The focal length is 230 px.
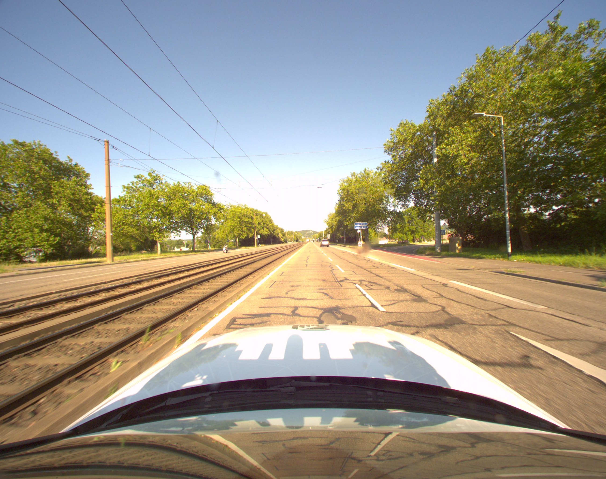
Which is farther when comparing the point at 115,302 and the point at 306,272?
the point at 306,272

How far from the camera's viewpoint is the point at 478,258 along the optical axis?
15.2 meters

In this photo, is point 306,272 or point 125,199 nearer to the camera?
point 306,272

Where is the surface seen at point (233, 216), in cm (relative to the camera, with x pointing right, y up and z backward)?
(-2367, 676, -7299)

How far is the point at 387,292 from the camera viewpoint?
21.3 feet

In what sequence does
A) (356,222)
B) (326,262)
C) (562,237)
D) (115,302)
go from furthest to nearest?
1. (356,222)
2. (562,237)
3. (326,262)
4. (115,302)

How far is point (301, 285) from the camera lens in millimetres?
7709

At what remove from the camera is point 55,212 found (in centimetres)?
2966

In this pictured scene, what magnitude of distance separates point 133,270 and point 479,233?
34337 millimetres

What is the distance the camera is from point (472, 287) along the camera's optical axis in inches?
273

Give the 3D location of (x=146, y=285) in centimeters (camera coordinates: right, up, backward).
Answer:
(-689, -201, -970)

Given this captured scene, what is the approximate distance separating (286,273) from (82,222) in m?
43.7

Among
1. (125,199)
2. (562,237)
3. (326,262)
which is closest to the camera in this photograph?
(326,262)

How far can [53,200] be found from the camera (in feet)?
97.2

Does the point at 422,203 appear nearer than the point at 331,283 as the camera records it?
No

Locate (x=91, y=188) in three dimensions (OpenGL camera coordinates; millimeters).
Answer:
(-30064, 6797, -31609)

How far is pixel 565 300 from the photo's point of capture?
17.7ft

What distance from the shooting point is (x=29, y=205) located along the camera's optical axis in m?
32.9

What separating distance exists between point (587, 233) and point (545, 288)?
14.7 meters

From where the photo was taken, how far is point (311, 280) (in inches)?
339

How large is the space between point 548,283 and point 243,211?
215 feet

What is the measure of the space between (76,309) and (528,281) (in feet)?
45.4

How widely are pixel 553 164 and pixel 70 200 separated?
160 feet
